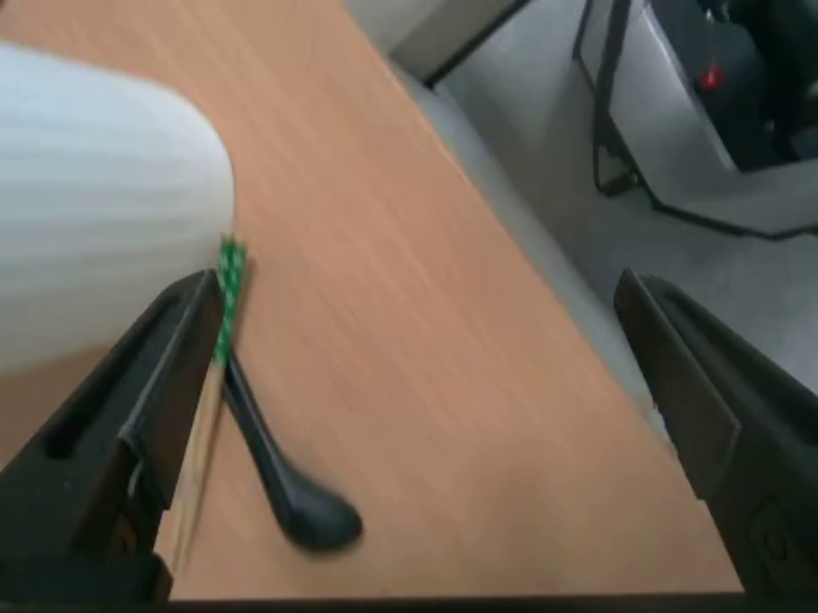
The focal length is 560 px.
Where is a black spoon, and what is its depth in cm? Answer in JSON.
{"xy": [283, 491], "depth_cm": 26.7}
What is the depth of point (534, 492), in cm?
22.4
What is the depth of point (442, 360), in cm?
23.0
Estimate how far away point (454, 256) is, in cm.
21.9
